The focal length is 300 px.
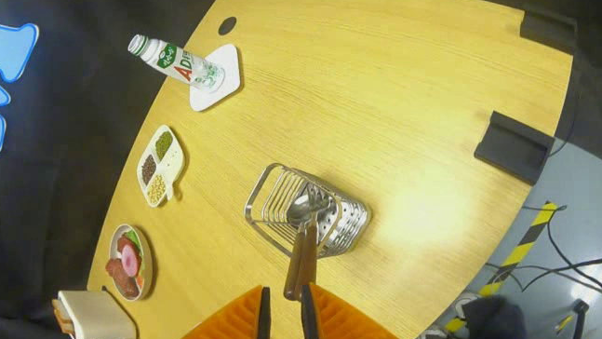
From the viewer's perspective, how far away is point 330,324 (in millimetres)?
106

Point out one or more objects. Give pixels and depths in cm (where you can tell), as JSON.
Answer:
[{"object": "bottle", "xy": [176, 61], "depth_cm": 49.3}, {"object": "spoon", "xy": [301, 259]}, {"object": "toaster", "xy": [96, 321], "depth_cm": 50.7}, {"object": "wooden table", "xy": [388, 84], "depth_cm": 36.0}, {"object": "wire cutlery holder", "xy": [353, 225]}]

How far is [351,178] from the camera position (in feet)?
1.185

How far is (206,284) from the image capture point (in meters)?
0.469

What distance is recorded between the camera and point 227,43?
0.617 m

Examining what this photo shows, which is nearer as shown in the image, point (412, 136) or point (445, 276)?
point (445, 276)

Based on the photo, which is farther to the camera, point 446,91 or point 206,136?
point 206,136

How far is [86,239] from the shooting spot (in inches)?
30.71

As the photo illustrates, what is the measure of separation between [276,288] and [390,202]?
7.88 inches

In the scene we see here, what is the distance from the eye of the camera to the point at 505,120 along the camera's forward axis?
0.245 meters

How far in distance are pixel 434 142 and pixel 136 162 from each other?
0.720 meters

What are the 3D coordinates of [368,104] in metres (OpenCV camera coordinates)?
(0.086, -0.094, 0.372)

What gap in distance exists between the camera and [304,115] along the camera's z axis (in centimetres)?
43.5

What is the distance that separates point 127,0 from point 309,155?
0.667 m

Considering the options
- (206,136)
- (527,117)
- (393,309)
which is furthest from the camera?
(206,136)

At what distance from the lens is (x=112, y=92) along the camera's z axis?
66.3cm

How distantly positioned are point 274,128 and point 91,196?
656 mm

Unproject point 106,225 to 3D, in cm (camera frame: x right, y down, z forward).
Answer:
(-58.7, 19.7, 77.8)
